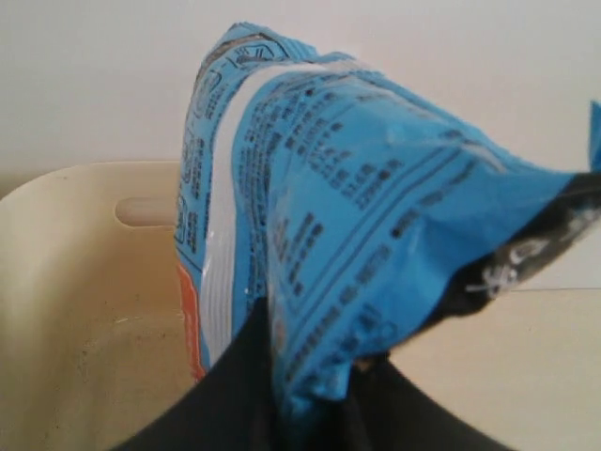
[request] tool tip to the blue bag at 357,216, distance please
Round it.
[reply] 0.06 m from the fingertips.
